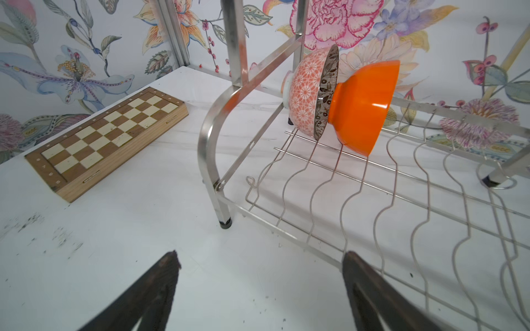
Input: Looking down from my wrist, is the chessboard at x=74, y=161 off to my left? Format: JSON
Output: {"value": true}
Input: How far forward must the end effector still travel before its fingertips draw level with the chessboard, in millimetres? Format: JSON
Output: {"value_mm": 188}
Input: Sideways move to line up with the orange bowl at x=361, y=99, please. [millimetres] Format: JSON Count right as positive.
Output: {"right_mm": 112}
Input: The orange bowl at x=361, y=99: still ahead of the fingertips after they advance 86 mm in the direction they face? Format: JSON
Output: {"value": true}
